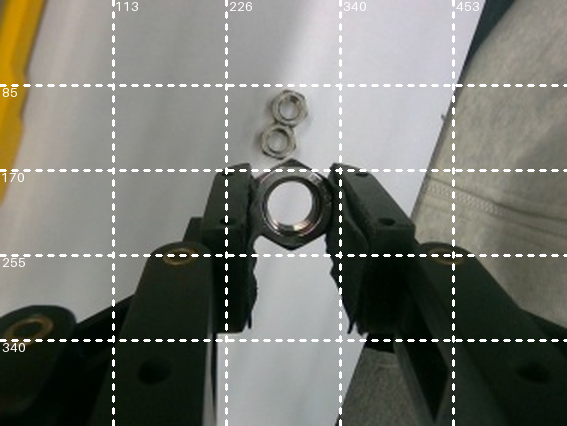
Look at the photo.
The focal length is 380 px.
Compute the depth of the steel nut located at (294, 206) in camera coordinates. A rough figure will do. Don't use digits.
Two hundred fifty-two millimetres.
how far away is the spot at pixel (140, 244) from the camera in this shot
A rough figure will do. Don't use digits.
Two hundred forty-five millimetres.
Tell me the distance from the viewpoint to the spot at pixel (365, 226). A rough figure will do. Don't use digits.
Eighty-seven millimetres.
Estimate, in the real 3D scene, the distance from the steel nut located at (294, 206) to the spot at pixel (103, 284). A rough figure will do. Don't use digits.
One hundred thirty-five millimetres.
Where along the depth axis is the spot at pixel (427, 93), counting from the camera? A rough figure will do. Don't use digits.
Two hundred fifty-three millimetres.
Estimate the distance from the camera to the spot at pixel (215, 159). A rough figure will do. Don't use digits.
Two hundred forty-five millimetres.
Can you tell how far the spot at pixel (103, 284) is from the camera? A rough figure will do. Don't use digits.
Two hundred forty-five millimetres.
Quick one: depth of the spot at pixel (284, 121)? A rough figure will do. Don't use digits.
Two hundred thirty-six millimetres.
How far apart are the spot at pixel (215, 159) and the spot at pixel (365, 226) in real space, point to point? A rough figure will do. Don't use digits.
One hundred seventy-five millimetres.
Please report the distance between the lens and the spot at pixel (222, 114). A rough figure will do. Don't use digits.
Two hundred forty-four millimetres.
